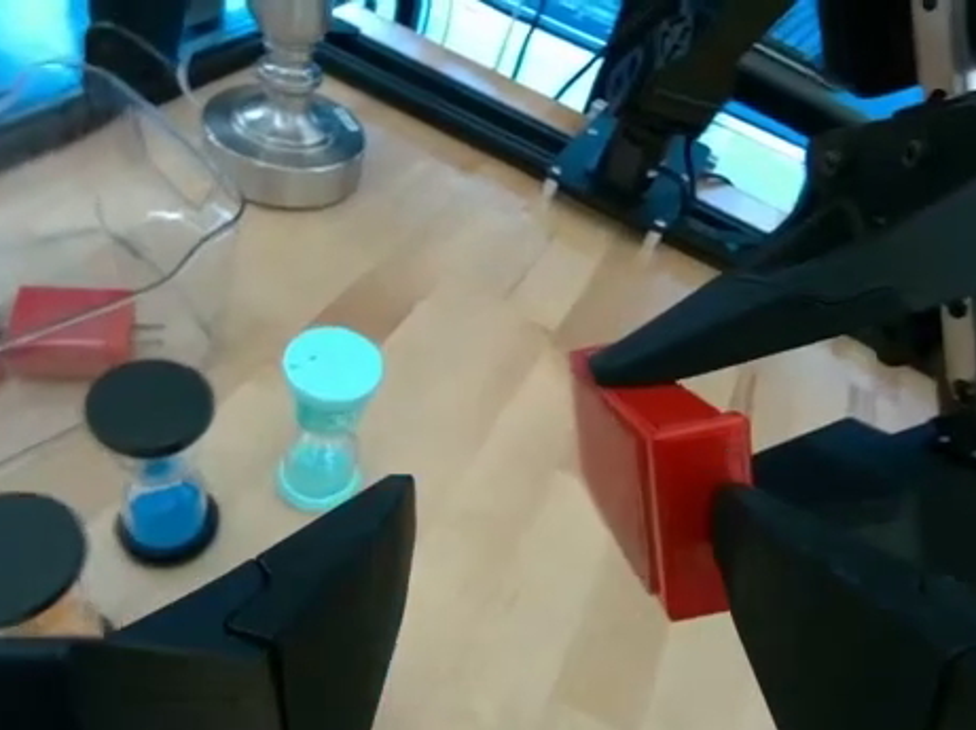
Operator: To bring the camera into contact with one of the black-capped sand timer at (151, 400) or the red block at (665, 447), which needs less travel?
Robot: the red block
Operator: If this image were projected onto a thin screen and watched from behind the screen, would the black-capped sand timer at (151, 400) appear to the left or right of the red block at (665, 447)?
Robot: right
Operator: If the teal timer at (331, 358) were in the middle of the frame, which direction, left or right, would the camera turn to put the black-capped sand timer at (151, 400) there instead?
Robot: left
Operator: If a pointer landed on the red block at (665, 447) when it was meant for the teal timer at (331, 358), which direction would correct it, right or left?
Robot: left
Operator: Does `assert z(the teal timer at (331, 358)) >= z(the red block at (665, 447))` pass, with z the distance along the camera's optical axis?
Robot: yes
